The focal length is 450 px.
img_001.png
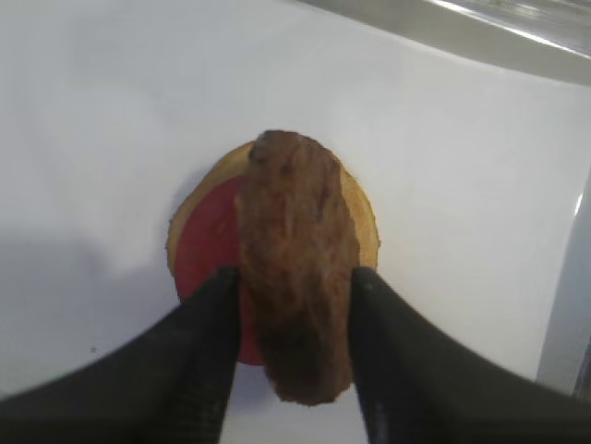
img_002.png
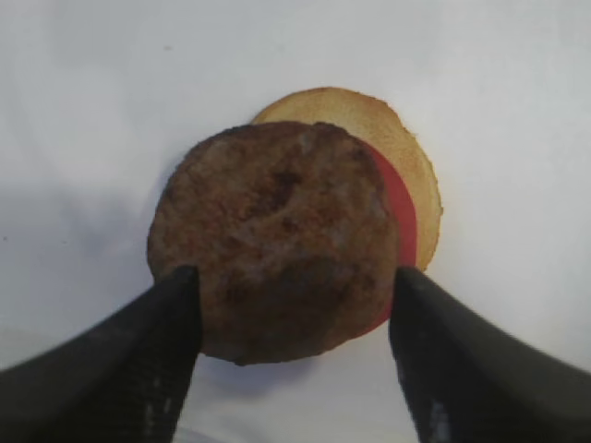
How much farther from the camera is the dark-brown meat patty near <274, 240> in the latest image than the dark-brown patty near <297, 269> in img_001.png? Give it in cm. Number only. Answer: 4.7
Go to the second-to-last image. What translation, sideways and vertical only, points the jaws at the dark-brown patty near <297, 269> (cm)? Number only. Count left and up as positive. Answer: 0.0, 1.4
